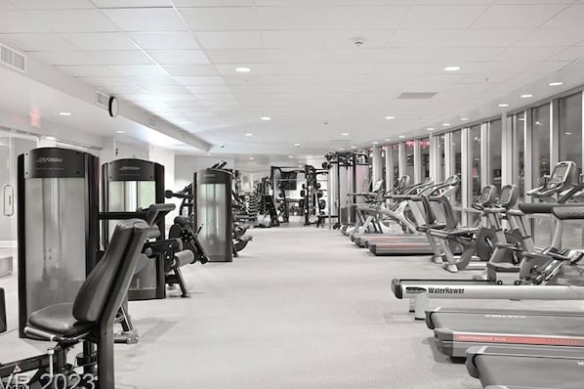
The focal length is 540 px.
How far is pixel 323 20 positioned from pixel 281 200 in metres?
14.1

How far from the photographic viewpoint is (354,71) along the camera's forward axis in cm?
695

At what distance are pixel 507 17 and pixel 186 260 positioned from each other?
4.00m

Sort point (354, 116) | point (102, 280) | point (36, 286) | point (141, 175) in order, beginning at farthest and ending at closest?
point (354, 116) → point (141, 175) → point (36, 286) → point (102, 280)

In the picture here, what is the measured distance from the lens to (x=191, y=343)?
415 centimetres

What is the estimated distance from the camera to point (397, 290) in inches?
182

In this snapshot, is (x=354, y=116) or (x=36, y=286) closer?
(x=36, y=286)

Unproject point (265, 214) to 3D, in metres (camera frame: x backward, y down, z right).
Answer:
(-17.54, 0.65, -0.88)

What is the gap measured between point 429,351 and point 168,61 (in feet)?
14.3

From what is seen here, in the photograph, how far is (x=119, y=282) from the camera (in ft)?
8.28

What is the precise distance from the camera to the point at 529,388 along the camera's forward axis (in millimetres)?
2488

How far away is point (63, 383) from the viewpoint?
8.55 feet

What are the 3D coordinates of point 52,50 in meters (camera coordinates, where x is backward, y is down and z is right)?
(-5.83, -1.56, -2.60)

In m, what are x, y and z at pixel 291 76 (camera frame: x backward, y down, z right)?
(-7.17, -1.57, -0.01)

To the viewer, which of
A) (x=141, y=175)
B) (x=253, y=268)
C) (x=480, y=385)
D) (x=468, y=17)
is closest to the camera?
(x=480, y=385)

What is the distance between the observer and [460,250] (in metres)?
8.87

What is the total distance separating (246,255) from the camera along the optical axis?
9.91 meters

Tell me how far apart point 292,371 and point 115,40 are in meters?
3.79

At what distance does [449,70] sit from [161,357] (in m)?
5.18

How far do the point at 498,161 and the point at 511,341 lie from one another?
8.95m

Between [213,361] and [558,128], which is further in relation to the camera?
[558,128]

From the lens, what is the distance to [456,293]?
4397 mm
